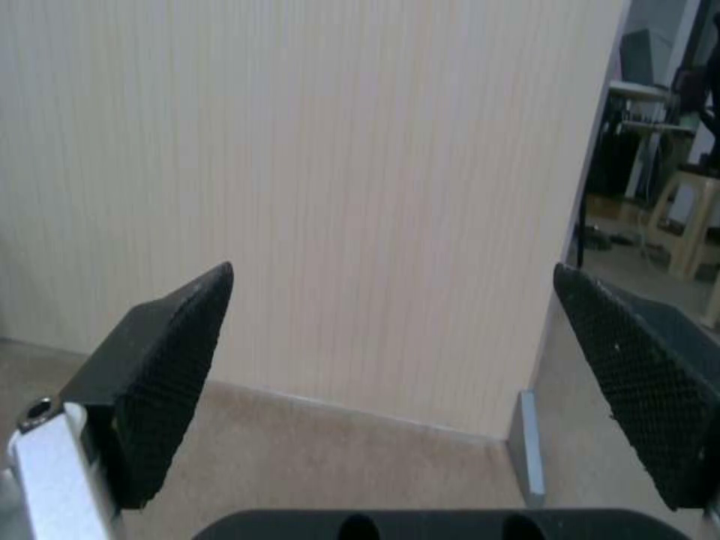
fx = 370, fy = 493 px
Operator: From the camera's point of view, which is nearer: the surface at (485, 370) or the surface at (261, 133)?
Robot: surface at (261, 133)
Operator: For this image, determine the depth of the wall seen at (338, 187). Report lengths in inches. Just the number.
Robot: 26.7
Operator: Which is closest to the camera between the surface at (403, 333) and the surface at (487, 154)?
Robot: surface at (487, 154)
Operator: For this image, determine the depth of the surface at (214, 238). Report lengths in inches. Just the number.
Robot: 28.9
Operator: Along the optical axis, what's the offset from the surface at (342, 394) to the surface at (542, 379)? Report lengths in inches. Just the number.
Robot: 8.9
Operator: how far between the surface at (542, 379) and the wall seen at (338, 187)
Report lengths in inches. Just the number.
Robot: 29.7
